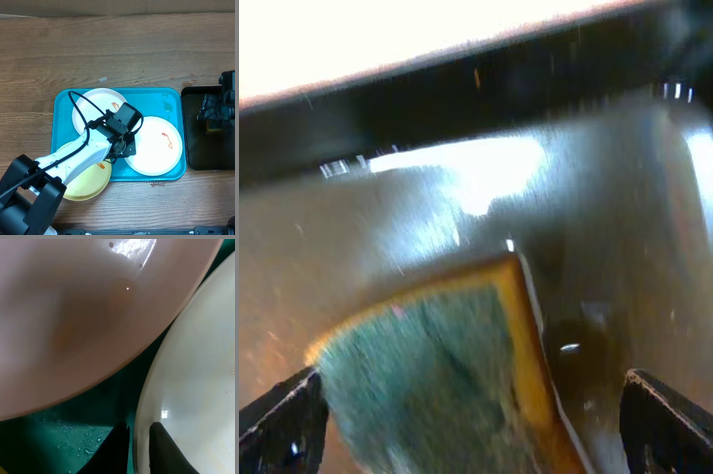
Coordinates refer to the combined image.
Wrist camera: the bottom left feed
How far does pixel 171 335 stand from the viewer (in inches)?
3.49

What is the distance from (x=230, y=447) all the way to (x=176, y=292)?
90 mm

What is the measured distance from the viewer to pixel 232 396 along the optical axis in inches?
3.92

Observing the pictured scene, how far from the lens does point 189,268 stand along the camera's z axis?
0.070 m

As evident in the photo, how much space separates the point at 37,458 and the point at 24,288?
0.078 m

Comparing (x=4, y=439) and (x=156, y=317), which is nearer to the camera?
(x=156, y=317)

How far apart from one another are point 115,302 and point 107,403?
0.046 metres

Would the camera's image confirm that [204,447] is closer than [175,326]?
No

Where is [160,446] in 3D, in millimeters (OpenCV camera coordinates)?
(14, 30, 69)

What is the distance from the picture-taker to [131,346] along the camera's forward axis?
76mm

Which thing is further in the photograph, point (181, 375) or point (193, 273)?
point (181, 375)

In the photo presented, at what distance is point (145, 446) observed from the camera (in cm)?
9.7

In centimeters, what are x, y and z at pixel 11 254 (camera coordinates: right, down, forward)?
(-3.8, -3.7, 8.0)

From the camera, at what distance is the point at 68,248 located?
0.262 ft

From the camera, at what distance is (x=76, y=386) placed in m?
0.076

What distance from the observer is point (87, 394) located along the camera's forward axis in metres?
0.098

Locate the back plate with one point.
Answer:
(47, 317)
